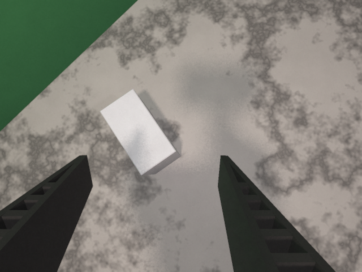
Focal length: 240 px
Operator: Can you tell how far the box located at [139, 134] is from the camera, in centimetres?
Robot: approximately 21.6 centimetres
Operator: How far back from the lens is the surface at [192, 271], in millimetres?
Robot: approximately 266 millimetres
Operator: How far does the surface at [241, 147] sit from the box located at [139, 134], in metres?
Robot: approximately 0.130 metres
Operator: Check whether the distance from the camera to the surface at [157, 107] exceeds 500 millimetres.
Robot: no
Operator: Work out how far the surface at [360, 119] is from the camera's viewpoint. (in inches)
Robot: approximately 11.0 inches
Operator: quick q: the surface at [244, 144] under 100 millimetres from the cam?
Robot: no
